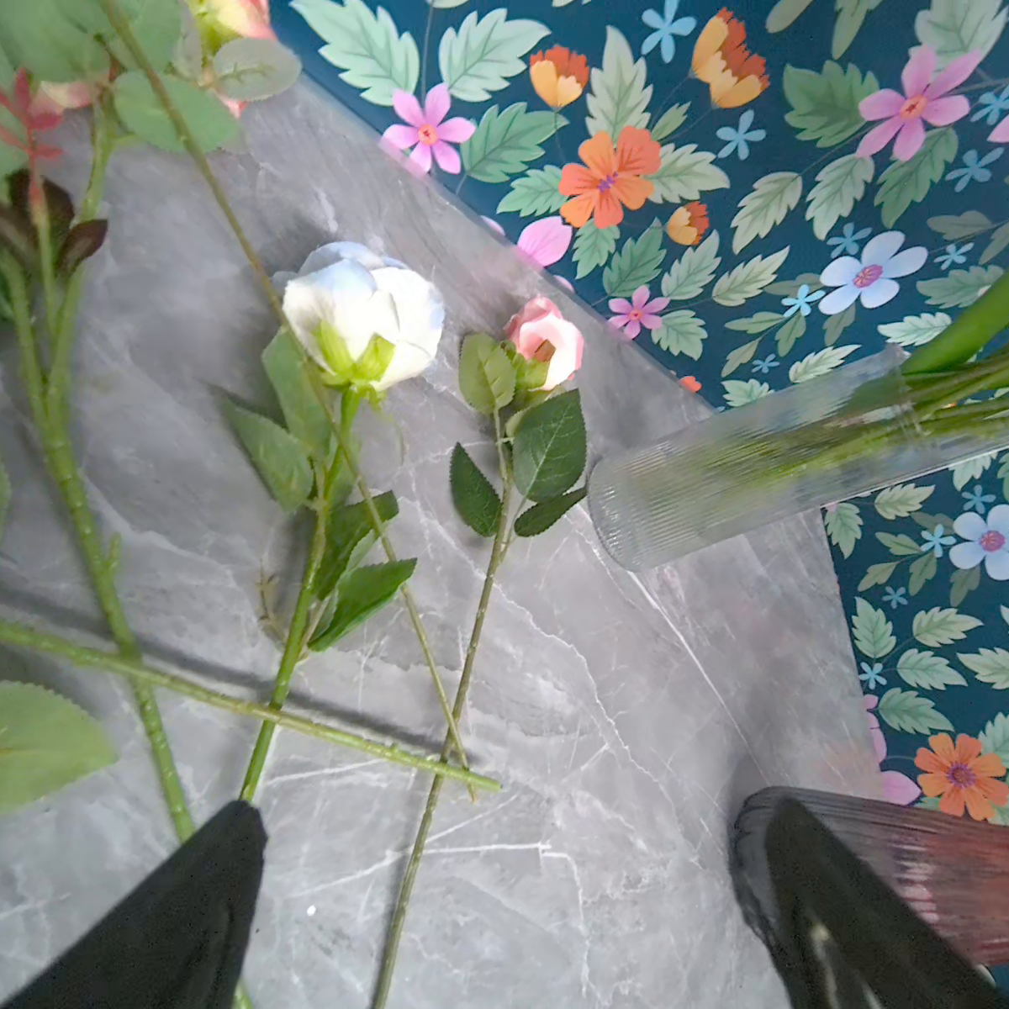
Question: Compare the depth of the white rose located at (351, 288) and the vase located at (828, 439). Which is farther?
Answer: The vase.

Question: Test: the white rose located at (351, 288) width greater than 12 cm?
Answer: No.

